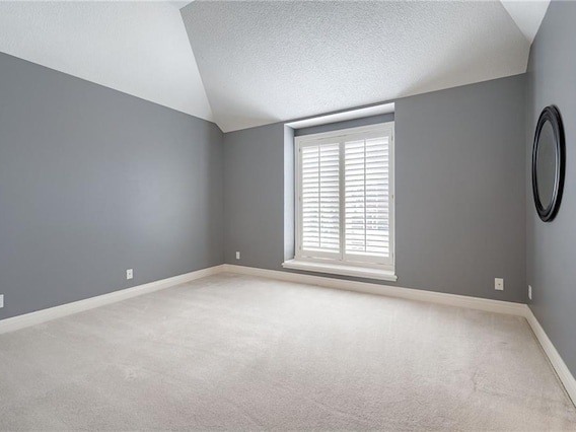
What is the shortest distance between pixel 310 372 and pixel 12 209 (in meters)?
3.07

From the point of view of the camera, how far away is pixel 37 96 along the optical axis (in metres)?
2.99

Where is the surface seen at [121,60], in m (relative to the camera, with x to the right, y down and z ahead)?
(-1.86, -1.74, 3.37)

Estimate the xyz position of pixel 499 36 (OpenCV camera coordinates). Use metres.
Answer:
(1.92, -1.63, 2.57)

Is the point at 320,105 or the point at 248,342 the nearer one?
the point at 248,342

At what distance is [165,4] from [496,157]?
12.3 ft

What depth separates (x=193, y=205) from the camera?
4666 mm

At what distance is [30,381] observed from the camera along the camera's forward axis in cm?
193

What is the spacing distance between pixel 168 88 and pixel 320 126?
86.2 inches

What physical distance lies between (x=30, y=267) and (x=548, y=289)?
178 inches

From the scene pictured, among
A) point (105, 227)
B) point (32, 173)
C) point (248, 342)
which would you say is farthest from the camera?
point (105, 227)

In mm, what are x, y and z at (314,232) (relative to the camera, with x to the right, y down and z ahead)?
(428, 262, 4564)

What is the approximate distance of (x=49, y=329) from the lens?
9.23 feet

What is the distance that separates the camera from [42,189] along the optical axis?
3035 millimetres

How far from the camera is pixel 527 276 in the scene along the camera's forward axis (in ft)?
9.03

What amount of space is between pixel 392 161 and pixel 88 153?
362 cm

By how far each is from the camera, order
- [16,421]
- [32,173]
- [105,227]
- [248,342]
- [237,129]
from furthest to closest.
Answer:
[237,129], [105,227], [32,173], [248,342], [16,421]

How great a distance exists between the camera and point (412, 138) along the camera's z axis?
3.46 metres

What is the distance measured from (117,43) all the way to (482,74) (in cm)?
384

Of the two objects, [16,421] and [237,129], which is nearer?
[16,421]

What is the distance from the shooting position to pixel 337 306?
10.7ft

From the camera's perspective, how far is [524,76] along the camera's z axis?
2807mm

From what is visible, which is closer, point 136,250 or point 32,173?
point 32,173
